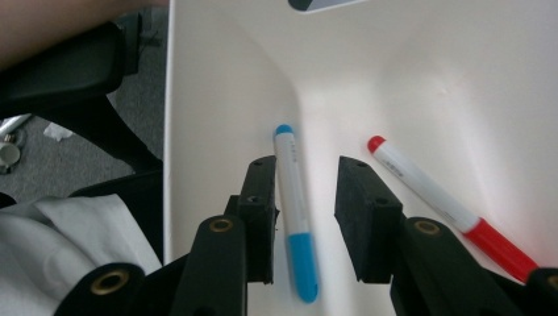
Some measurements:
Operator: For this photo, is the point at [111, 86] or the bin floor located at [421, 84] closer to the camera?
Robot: The bin floor located at [421, 84]
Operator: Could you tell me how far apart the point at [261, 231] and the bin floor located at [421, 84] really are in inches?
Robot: Around 8.5 inches
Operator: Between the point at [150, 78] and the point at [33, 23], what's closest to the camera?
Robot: The point at [33, 23]
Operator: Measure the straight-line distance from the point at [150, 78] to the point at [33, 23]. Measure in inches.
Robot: Around 38.0 inches
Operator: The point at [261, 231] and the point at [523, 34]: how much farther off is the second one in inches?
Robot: Around 3.6 inches
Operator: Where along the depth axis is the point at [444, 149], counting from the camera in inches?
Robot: Around 8.5 inches
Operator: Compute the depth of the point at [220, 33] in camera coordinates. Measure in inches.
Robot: Around 6.2 inches
